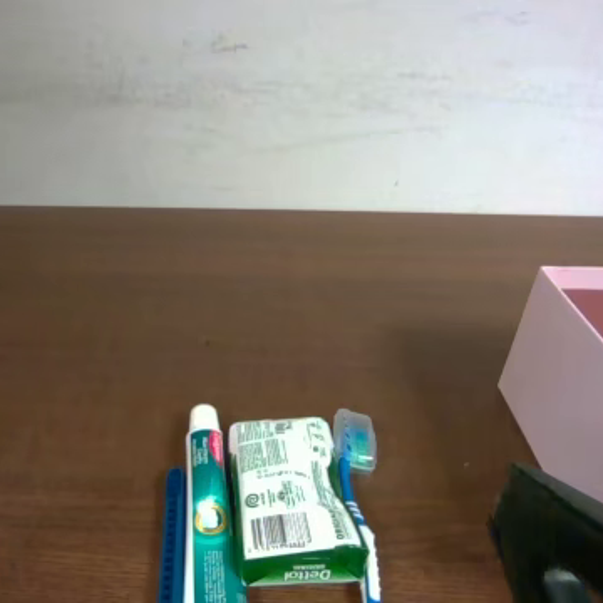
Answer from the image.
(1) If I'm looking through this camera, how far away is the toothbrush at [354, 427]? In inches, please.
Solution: around 12.6 inches
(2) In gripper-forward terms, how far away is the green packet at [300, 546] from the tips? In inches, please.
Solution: around 3.7 inches
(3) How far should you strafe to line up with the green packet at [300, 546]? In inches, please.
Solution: right by 1.1 inches
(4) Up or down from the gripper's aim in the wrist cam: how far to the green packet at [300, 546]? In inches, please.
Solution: down by 5.0 inches
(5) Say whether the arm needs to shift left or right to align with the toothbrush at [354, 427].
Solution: right
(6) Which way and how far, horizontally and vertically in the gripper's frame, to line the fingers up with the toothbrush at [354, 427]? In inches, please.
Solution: right by 2.7 inches, then down by 5.3 inches
